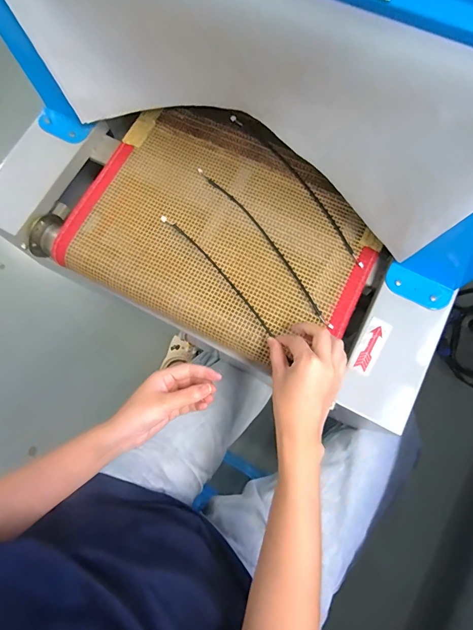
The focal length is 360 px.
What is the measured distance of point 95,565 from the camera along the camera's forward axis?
1.102 ft

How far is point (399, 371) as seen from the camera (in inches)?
16.40

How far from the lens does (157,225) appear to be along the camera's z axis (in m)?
0.482

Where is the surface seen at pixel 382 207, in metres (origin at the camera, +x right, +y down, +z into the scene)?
(0.164, -0.120, 0.402)

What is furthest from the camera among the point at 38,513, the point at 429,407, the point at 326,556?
the point at 429,407

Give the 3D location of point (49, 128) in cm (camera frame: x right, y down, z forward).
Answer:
(-27.4, -27.4, 52.5)

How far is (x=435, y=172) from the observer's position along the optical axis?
0.310 meters

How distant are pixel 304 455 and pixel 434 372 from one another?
979 mm

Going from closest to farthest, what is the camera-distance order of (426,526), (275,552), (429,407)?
(275,552) < (426,526) < (429,407)

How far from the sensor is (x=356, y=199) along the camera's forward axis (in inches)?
17.18

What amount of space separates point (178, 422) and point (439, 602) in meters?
0.897

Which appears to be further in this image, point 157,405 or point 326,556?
point 326,556

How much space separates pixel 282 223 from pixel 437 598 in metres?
1.030

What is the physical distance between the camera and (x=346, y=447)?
523 millimetres

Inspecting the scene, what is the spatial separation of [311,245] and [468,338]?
772 mm

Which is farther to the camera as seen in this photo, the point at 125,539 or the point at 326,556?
the point at 326,556

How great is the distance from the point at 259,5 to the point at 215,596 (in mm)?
505

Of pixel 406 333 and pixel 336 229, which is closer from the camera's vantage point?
pixel 406 333

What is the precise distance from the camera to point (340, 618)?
989 millimetres

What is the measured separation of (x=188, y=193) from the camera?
495mm

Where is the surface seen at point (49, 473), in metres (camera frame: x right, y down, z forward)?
(-0.192, 0.162, 0.368)

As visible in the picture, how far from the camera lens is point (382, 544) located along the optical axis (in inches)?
41.40

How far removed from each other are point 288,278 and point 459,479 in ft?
3.007
